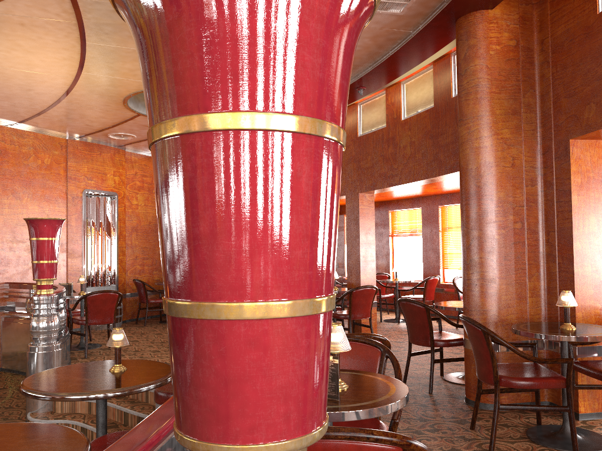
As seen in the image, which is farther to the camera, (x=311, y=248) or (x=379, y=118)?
(x=379, y=118)

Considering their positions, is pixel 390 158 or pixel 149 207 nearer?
pixel 390 158

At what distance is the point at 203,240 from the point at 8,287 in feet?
26.4

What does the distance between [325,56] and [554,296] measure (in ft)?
12.9

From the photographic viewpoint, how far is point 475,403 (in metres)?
3.61

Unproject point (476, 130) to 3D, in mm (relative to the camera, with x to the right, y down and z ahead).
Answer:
(1396, -813, 4146)

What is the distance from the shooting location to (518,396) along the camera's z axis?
13.3ft

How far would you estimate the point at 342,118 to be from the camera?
71cm

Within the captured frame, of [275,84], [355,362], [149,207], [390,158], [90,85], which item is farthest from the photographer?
[149,207]

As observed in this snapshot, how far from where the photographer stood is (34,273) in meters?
5.15

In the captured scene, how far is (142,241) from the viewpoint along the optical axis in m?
9.93

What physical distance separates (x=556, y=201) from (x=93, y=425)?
4.33 m

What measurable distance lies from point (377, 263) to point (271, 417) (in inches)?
408

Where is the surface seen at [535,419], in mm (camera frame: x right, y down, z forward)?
(1716, 1367, 3808)

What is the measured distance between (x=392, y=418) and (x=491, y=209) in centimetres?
247

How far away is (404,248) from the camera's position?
10449 mm

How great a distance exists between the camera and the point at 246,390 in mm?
635

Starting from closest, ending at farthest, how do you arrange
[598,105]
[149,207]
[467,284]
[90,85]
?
[598,105] < [467,284] < [90,85] < [149,207]

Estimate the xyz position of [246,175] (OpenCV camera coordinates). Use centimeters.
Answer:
(-7, -7, 62)

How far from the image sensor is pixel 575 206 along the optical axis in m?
3.83

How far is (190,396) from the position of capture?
0.66 meters

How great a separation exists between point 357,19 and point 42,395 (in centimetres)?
264

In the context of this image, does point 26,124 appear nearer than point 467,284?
No
